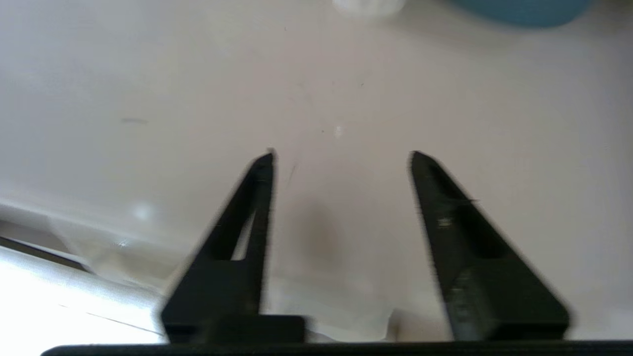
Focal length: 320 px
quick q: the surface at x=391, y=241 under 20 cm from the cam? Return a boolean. True
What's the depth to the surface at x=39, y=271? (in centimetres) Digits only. 15.6
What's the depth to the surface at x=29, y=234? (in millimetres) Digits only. 157
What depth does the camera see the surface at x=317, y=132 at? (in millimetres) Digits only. 173
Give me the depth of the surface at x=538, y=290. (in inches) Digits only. 2.9
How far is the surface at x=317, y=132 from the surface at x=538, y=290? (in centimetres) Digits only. 12.2
